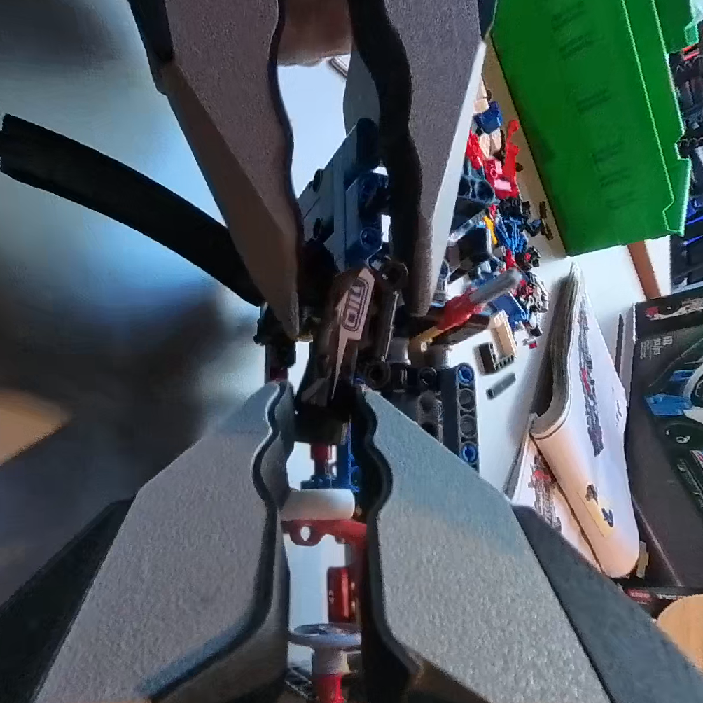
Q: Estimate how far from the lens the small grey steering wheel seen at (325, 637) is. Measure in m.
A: The camera is 0.140 m from the small grey steering wheel seen at (325, 637).
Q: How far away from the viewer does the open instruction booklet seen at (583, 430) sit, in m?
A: The camera is 0.497 m from the open instruction booklet seen at (583, 430).
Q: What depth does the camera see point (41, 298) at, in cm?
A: Maybe 19.6 cm.
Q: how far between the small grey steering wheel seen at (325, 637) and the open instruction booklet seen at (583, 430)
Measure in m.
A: The distance is about 0.414 m.
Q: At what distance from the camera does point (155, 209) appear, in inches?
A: It's about 6.5 in away.
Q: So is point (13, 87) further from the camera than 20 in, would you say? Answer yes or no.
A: no
